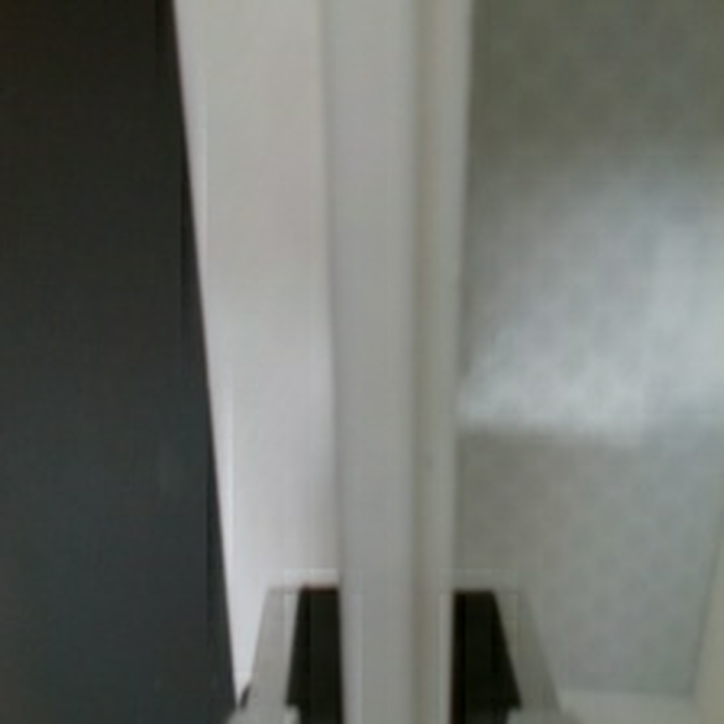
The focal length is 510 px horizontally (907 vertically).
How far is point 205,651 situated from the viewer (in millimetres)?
135

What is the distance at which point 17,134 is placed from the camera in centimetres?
10.5

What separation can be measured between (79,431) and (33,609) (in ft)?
0.128

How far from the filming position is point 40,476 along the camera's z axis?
0.416 ft

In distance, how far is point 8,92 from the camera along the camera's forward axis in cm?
10.3

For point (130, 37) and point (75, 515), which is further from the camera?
point (75, 515)

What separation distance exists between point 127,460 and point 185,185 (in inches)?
1.87

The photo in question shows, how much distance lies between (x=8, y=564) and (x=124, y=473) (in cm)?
4.0

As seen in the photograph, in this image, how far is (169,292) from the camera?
0.110 m

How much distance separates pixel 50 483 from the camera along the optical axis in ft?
0.417

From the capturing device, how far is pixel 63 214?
4.28 inches

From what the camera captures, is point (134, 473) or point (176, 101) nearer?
point (176, 101)

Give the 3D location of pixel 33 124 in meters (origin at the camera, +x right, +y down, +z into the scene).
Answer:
(-0.068, -0.027, 0.104)

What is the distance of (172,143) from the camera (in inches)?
4.01

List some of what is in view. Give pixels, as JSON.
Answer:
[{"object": "upright white cabinet panel", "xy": [363, 292]}]

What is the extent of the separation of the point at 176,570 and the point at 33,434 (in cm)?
3.8

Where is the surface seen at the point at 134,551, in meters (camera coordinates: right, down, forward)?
(-0.059, 0.028, 0.130)

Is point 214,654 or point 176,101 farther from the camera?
point 214,654
